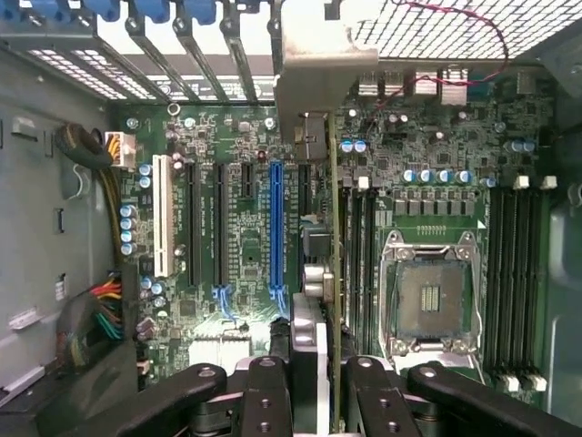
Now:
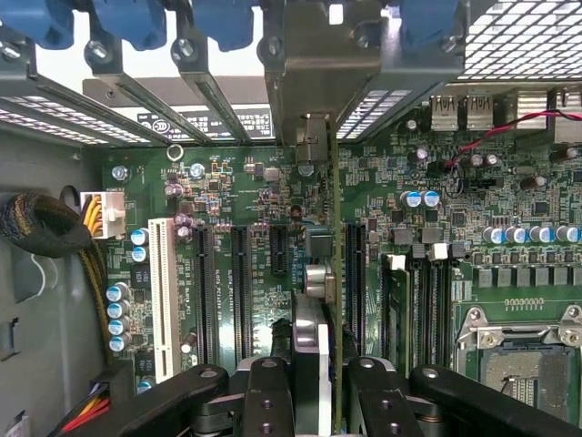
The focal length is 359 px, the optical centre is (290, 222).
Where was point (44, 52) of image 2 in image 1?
[102, 23]
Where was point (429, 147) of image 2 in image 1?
[361, 110]
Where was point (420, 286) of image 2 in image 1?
[352, 213]
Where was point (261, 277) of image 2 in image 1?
[235, 203]
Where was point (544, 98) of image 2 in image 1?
[435, 73]
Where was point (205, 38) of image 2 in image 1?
[190, 18]
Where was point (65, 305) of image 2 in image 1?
[92, 213]
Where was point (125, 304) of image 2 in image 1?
[133, 221]
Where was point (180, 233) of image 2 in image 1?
[175, 166]
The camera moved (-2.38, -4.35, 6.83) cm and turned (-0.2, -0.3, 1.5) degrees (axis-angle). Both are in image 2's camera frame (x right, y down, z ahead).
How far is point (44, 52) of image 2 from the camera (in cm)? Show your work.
Match in image 1: (102, 23)
Lens distortion: small
With the camera's turn undone = (102, 23) rotated by (0.2, 0.3, -1.5) degrees = (99, 27)
Parallax in x = 99 - 44 = 55 px
Pixels from centre = 99 - 290 = -191 px
Depth = (focal length * move right - pixels from centre * move ahead) / parallax = (359 * (-2.38) - (-191) * 6.83) / 55 = (-854.42 - (-1304.53)) / 55 = 450.11 / 55 = 8.2 cm
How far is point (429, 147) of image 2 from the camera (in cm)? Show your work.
Match in image 1: (361, 110)
Lens distortion: small
With the camera's turn undone = (361, 110) rotated by (0.2, 0.3, -1.5) degrees = (360, 107)
Parallax in x = 360 - 429 = -69 px
Pixels from centre = 360 - 290 = 70 px
Depth = (focal length * move right - pixels from centre * move ahead) / parallax = (359 * (-2.38) - 70 * 6.83) / (-69) = (-854.42 - 478.1) / (-69) = -1332.52 / (-69) = 19.3 cm
